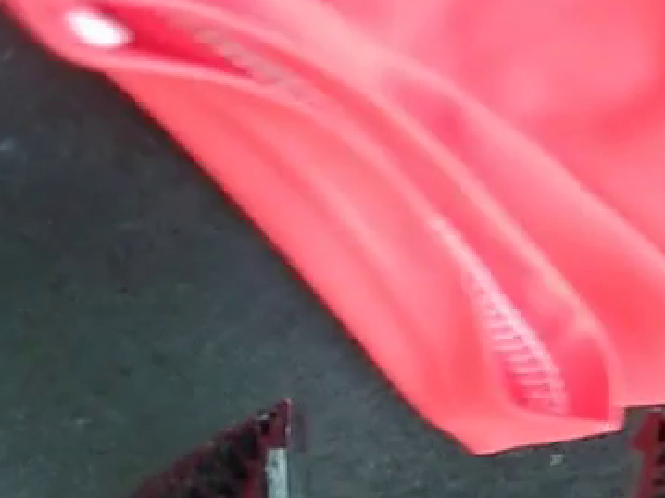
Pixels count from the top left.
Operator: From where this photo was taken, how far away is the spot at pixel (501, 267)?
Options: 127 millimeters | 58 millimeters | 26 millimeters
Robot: 127 millimeters
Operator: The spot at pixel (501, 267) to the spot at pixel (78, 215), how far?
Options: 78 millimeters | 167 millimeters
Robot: 78 millimeters
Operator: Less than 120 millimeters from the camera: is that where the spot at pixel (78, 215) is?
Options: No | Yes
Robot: No
